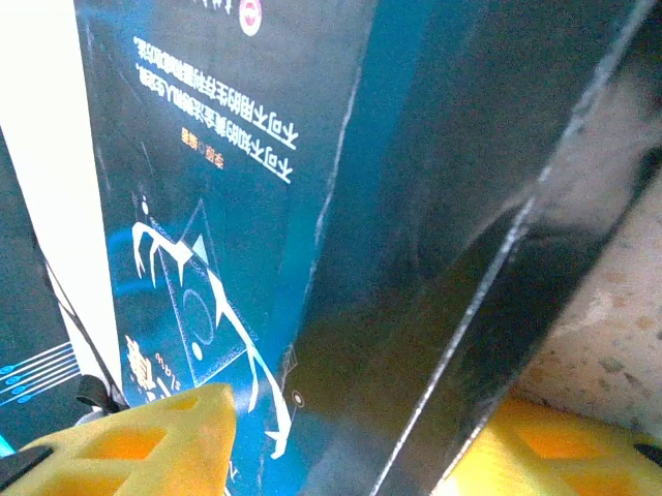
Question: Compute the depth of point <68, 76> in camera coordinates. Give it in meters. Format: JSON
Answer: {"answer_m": 0.185}

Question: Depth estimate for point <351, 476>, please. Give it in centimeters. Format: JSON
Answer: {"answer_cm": 9.5}

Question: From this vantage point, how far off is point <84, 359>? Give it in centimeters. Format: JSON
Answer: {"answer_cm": 59.1}

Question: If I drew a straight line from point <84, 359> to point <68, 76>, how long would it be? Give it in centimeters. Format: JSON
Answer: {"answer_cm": 53.1}

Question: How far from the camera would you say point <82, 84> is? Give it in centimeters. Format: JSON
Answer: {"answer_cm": 17.7}

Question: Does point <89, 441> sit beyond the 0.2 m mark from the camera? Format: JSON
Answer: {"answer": false}

